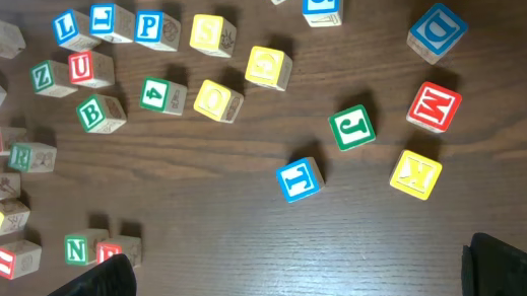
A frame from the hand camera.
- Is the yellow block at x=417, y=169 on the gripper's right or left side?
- Right.
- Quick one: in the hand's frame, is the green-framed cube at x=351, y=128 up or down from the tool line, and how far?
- Down 0.021 m.
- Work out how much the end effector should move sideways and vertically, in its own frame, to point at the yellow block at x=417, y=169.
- Right 0.097 m and down 0.046 m.
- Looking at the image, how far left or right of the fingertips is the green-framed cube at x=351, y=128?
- Right 0.049 m.
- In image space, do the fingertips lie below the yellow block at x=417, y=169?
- Yes.
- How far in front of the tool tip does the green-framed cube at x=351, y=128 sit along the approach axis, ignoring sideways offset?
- Roughly 0.177 m.
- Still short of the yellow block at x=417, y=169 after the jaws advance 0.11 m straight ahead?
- Yes.
